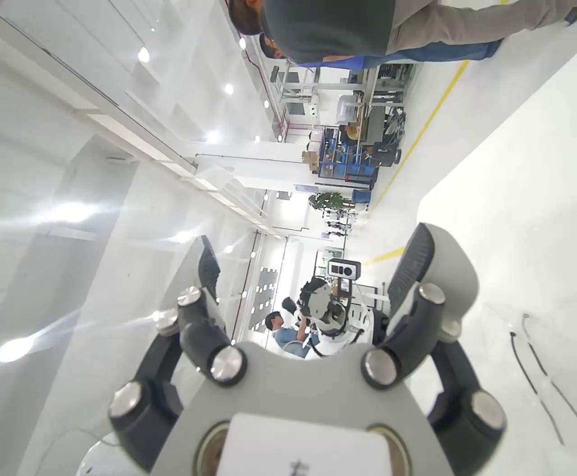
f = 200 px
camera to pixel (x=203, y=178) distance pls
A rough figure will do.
It's 518 cm away.
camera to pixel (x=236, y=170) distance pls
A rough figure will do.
It's 550 cm away.
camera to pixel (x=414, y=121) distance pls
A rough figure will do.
It's 316 cm away.
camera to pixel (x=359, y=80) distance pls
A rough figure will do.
It's 376 cm away.
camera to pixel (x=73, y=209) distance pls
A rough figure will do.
It's 321 cm away.
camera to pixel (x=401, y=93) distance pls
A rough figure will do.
It's 387 cm away.
